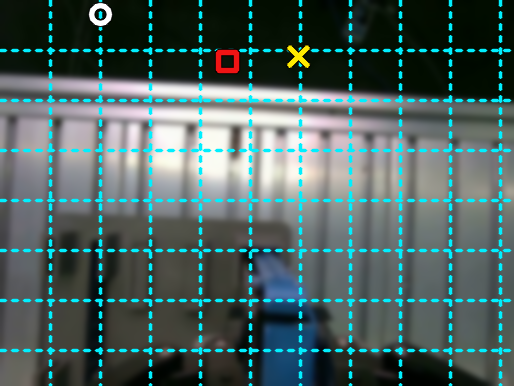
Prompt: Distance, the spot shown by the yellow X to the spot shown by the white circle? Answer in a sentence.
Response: That's roughly 71.4 cm.

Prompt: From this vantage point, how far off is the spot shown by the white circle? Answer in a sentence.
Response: The spot shown by the white circle sits about 111.2 cm away.

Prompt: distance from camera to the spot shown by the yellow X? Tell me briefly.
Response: 111.8 cm from the camera.

